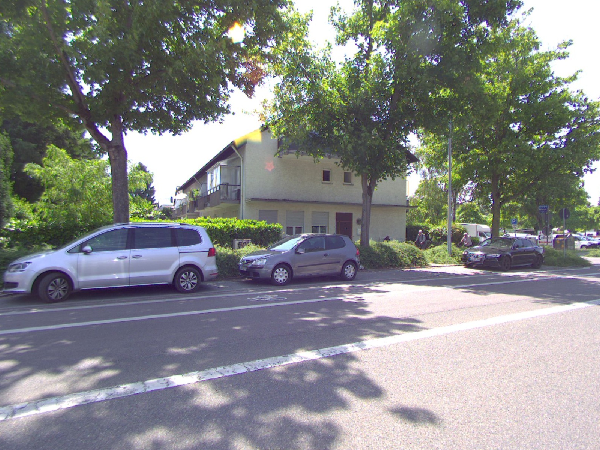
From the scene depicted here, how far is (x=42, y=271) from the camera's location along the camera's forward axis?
25.5ft

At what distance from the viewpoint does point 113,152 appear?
36.2ft

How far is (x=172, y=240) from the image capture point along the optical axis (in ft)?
29.7

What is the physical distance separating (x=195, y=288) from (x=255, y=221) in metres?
9.81

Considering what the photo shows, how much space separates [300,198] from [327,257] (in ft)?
36.5

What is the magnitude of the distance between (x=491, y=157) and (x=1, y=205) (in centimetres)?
2280

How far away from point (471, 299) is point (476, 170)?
15.5 m

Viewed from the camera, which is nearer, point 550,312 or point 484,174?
point 550,312

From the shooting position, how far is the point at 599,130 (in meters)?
20.8

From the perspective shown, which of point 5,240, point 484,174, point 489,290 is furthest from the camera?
point 484,174

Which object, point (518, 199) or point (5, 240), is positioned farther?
point (518, 199)

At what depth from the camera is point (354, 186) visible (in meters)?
25.4

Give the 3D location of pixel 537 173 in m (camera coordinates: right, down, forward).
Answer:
(13.44, -2.81, 21.80)

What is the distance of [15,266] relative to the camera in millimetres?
7475

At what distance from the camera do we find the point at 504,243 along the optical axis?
19427mm

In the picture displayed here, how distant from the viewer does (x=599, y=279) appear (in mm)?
12056

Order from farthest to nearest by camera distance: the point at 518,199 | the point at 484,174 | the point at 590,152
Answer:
the point at 518,199
the point at 484,174
the point at 590,152

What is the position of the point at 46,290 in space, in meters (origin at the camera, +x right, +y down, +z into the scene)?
(-5.34, 1.32, 7.47)

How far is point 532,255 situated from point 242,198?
1541 cm

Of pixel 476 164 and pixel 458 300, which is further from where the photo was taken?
pixel 476 164

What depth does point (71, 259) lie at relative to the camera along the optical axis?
7771 mm

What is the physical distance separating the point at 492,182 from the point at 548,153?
3307mm

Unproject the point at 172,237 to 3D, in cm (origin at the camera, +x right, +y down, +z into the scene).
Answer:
(-323, 29, 915)
